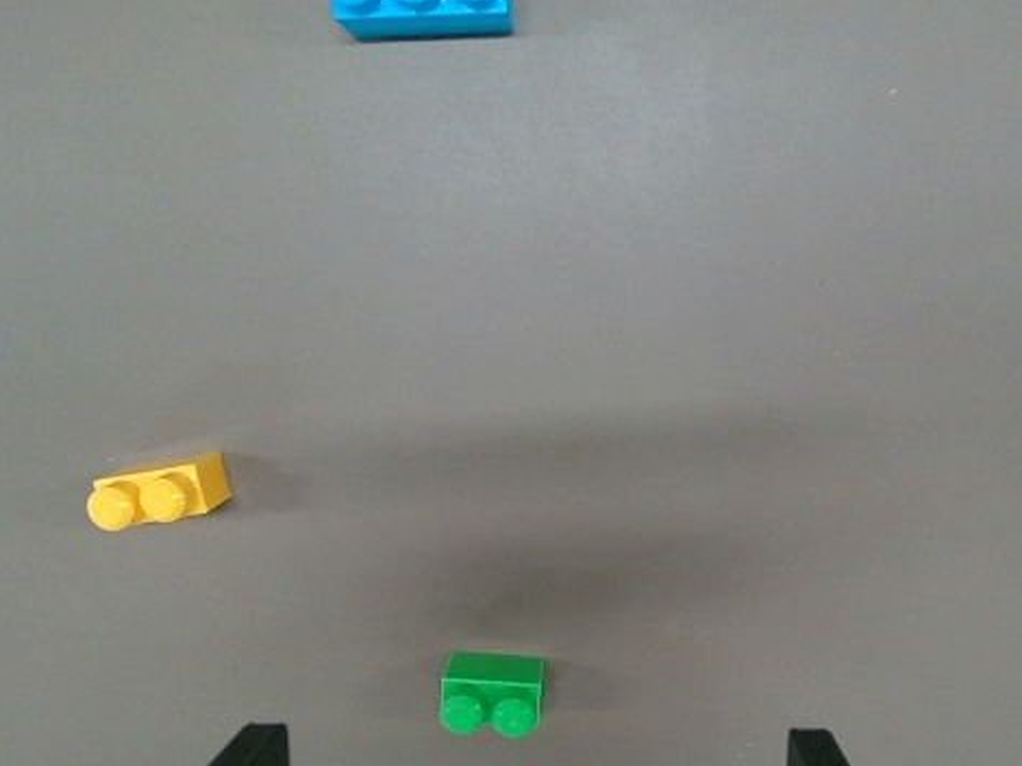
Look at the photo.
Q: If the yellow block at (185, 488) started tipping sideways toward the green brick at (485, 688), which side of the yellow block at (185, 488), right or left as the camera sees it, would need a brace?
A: right
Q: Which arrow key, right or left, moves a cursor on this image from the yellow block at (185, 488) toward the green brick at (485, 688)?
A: right
